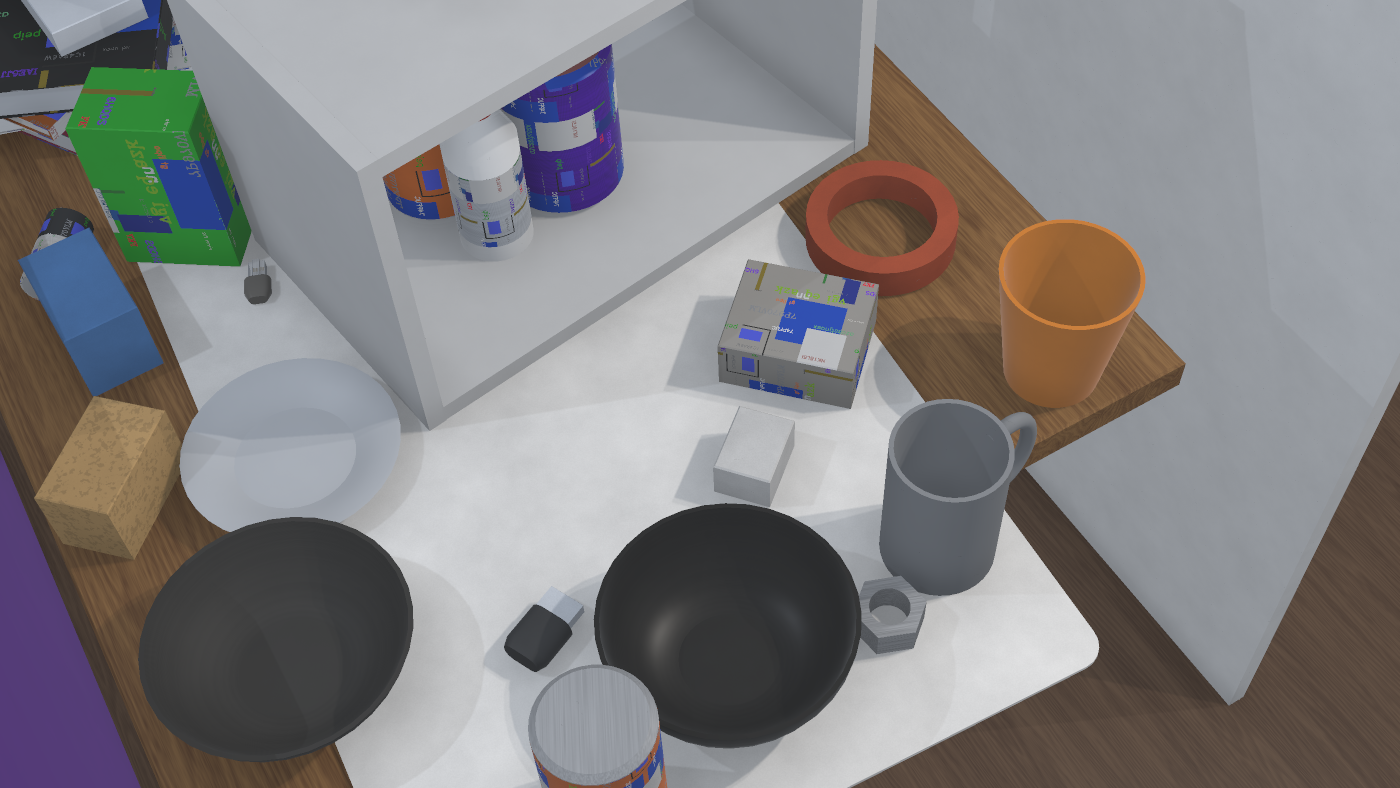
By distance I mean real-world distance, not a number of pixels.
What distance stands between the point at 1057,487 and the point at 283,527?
111.3 cm

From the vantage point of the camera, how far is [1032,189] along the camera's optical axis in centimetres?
168.5

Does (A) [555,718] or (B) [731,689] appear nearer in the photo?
(A) [555,718]

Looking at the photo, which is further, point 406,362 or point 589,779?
point 406,362

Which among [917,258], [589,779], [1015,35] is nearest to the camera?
[589,779]

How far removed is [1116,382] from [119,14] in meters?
0.744

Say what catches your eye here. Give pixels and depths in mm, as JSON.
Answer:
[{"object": "cup", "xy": [1064, 292], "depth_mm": 1118}, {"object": "nut", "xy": [899, 599], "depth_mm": 1017}]

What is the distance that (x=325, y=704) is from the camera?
39.24 inches

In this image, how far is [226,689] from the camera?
1.004 m

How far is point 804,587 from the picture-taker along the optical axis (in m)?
1.013

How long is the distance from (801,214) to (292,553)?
43.3 cm

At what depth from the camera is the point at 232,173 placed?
45.69 inches

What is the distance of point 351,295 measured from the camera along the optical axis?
3.549 feet

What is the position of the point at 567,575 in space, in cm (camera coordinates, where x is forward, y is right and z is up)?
(104.7, -8.1, -11.1)

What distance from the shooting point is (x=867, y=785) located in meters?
1.754

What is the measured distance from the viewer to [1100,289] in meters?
1.099

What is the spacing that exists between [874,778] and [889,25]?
78.6 cm

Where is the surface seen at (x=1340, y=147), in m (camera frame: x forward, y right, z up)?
(1.262, 0.474, 0.182)
